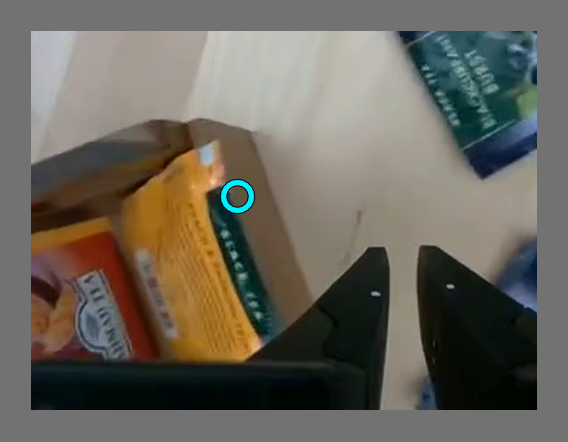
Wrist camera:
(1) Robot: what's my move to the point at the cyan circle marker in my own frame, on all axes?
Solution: 4.1 cm to the left; 0.8 cm up; 2.7 cm forward
